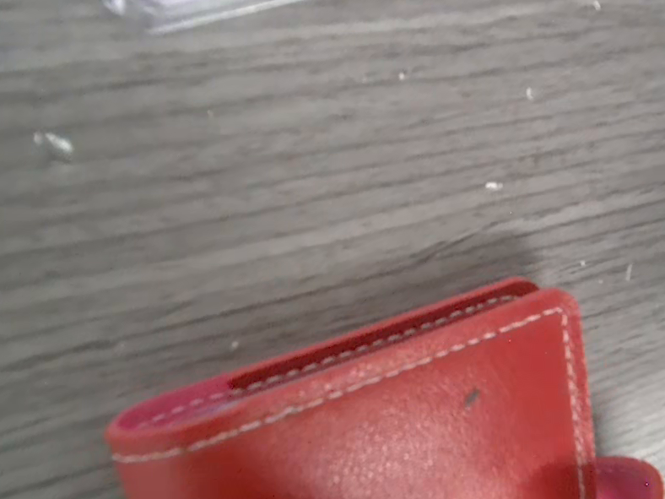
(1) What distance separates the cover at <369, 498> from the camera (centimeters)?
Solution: Looks like 7.7 centimeters.
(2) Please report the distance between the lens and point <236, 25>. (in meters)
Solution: I'd say 0.092 meters.
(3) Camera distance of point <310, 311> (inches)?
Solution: Maybe 3.8 inches.
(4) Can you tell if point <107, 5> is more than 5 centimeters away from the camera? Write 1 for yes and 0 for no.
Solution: 1
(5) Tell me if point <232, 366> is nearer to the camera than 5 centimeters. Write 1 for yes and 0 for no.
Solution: 0
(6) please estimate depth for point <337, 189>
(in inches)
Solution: Its depth is about 3.8 inches.
